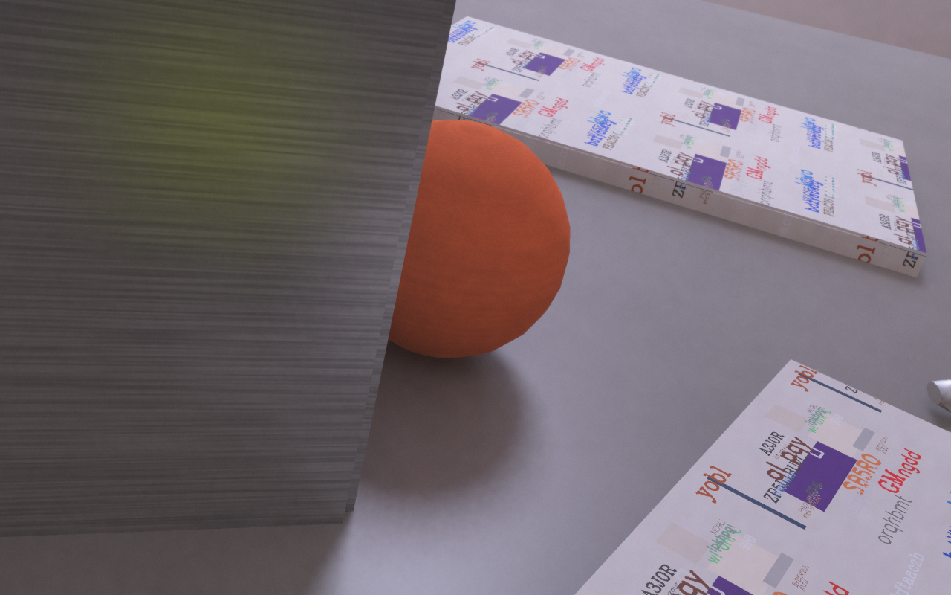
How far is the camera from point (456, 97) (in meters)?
0.430

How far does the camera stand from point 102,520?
195 mm

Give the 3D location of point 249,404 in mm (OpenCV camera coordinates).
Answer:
(-39, 18, 192)

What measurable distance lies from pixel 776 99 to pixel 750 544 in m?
0.419

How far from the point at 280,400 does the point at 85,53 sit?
6.8 cm

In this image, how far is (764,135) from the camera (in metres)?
0.473

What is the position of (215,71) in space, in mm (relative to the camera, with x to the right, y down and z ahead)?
(-38, -33, 161)

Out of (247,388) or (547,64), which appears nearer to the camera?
(247,388)

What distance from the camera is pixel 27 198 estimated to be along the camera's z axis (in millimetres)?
162

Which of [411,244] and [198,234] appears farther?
[411,244]

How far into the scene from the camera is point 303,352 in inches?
7.47

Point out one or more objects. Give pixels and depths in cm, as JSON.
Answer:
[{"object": "ball", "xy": [479, 244], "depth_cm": 23.9}]

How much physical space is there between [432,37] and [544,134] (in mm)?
248

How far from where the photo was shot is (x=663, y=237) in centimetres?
37.3

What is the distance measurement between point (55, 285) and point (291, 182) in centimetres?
3.9

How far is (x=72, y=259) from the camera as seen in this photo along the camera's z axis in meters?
0.169

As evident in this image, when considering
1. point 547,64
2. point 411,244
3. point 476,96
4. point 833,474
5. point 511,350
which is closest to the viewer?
point 833,474

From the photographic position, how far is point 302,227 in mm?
178
